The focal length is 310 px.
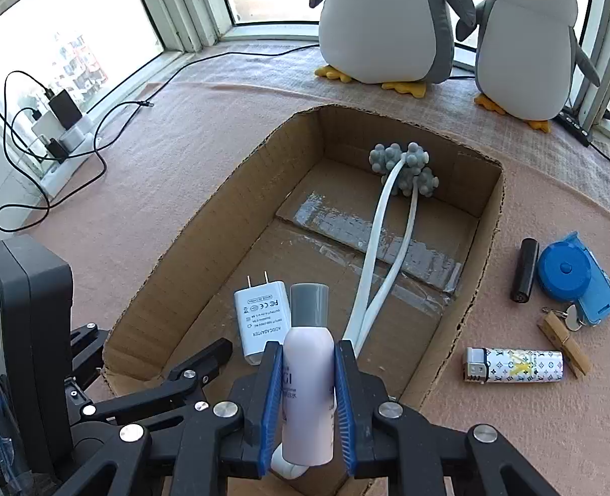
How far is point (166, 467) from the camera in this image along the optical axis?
0.194 feet

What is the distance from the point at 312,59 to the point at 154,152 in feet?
0.91

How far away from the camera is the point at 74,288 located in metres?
0.28

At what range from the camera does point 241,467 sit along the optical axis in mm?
61

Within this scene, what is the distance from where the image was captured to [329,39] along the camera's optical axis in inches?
13.16

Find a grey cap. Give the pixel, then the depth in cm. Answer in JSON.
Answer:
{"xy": [309, 305], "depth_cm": 11.7}

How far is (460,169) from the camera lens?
0.20 metres

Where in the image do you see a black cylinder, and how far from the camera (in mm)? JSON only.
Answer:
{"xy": [525, 271], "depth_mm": 191}

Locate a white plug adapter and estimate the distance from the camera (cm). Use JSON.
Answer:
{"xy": [261, 319], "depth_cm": 19.1}

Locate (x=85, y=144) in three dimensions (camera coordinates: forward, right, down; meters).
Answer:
(0.399, -0.360, -0.178)

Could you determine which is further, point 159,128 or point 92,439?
point 159,128

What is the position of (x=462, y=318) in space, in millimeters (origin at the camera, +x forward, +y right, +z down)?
(138, 79, 34)

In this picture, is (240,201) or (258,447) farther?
(240,201)

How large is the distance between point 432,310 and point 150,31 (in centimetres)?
71.8

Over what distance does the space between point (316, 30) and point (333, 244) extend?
0.44 m

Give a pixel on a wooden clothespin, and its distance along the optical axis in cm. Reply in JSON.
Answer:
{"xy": [565, 336], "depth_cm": 16.0}

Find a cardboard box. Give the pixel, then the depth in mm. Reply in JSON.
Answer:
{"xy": [487, 243], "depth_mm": 159}

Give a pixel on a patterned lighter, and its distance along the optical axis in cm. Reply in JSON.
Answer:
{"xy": [515, 365], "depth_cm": 16.2}

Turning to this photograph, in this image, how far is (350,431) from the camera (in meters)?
0.07

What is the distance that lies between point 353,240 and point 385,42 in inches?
9.91

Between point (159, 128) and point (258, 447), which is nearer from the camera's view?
point (258, 447)

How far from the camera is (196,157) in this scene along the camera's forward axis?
335 millimetres

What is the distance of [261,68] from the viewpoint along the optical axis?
43.8 cm
